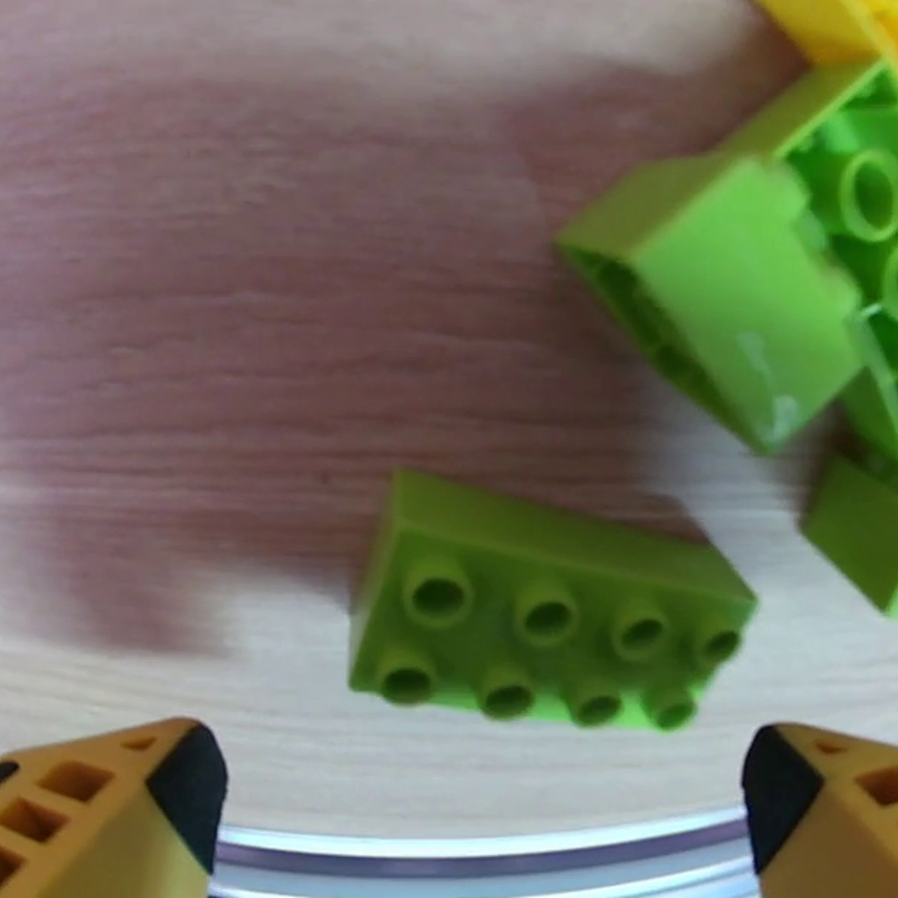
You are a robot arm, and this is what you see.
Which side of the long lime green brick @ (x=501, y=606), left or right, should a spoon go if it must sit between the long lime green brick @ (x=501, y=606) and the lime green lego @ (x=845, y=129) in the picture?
right
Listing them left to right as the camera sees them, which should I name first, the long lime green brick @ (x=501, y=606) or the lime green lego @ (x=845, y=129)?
the long lime green brick
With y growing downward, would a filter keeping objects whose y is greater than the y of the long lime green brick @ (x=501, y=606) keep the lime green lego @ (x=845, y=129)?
no
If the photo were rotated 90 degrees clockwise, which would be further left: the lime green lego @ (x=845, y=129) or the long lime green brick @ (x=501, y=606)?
the long lime green brick
